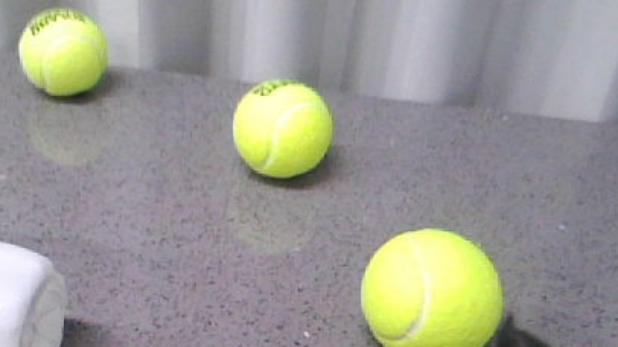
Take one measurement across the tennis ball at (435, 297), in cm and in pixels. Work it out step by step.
Physical size ~ 6.5 cm
Edge pixels: (363, 306), (500, 289)
Apparent size = sqrt((500 - 363)**2 + (306 - 289)**2) = 138 px
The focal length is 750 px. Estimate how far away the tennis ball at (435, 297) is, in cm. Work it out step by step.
Distance = focal length * physical size / apparent size = 750 * 6.5 / 138 = 35.3 cm
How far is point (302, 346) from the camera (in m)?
0.389
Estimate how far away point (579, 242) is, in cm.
47.9
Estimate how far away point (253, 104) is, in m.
0.503
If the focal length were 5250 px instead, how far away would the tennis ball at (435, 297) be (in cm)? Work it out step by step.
Distance = focal length * physical size / apparent size = 5250 * 6.5 / 138 = 247.3 cm
